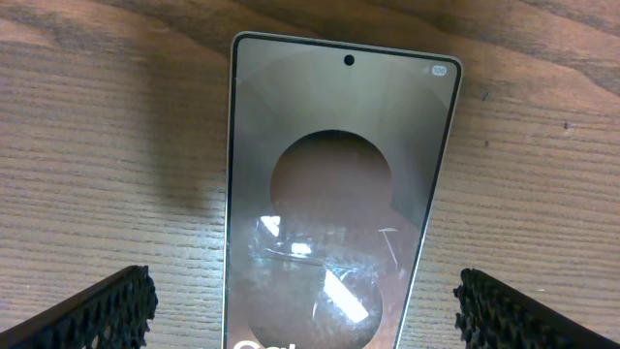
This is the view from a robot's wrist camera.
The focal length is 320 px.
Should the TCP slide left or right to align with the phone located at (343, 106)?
Right.
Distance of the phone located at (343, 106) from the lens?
4.5 in.
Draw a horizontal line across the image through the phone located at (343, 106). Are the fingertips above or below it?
Below.
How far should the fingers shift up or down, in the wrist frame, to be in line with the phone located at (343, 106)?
Up by 1.7 in.
